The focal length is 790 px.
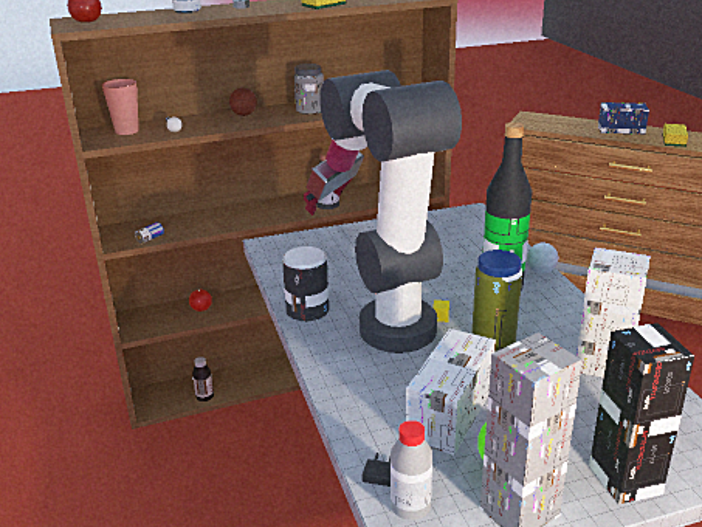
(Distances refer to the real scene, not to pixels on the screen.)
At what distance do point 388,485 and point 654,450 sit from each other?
1.063ft

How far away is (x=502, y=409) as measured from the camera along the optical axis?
2.814 ft

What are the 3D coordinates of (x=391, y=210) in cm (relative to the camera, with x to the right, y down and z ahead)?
(5.9, -7.8, 113.9)

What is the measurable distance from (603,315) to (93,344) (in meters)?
1.778

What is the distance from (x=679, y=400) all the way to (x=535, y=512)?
20.9 centimetres

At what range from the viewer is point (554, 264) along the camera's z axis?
4.680 feet

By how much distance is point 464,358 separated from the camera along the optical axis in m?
1.076

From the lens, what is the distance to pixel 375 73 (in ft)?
4.097

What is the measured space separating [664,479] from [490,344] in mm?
281

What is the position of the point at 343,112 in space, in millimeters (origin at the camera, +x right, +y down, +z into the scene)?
(-11, -231, 1202)

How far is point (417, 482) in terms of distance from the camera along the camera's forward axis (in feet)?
3.002

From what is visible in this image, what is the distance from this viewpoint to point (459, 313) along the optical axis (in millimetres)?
1341

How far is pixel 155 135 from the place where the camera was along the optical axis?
1.820 meters

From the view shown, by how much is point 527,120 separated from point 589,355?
1.530 metres

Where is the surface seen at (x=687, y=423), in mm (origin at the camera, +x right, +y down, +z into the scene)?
(465, 221, 1080)

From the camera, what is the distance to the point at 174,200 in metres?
2.031

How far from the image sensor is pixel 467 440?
106.2cm
